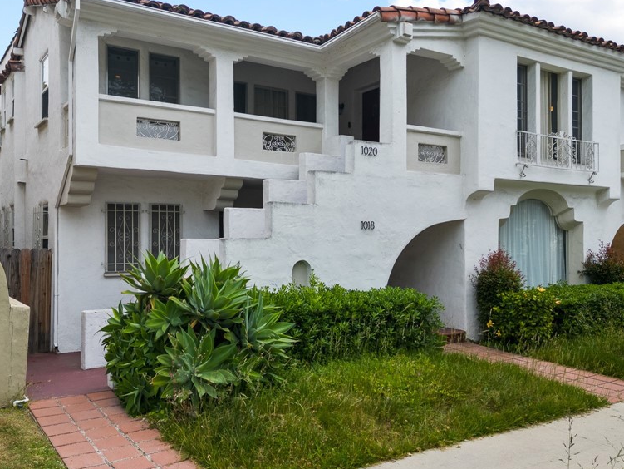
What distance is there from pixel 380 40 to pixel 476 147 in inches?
104

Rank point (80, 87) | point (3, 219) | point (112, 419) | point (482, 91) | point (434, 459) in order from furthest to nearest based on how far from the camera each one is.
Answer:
point (3, 219) > point (482, 91) > point (80, 87) > point (112, 419) > point (434, 459)

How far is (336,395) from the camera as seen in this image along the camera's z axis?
624 centimetres

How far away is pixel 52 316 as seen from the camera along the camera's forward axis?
10026mm

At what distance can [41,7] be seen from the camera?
38.1ft

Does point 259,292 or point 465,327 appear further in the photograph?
point 465,327

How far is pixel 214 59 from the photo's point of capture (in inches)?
402

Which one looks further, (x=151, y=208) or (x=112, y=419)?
(x=151, y=208)

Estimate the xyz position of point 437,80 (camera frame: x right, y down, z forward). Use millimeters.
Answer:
(2521, -3101, 11542)

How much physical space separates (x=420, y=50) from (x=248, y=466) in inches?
317

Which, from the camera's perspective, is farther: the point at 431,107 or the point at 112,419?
the point at 431,107

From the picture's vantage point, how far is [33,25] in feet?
42.0

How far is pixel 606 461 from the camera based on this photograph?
5330 millimetres

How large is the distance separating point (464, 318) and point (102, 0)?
8265mm

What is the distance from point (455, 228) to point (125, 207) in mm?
6214

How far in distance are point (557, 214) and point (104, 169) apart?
945 centimetres

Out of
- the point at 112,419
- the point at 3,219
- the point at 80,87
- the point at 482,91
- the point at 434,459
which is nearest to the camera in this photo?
the point at 434,459

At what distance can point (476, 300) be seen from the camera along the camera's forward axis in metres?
11.1

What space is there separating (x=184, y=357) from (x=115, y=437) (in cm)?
100

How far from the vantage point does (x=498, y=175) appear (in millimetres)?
10931

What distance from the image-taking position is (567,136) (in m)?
12.0

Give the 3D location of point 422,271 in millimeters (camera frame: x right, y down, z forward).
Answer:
(2265, 752, 11918)

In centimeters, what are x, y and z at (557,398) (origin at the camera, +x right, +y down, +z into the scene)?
(288, 192, 687)
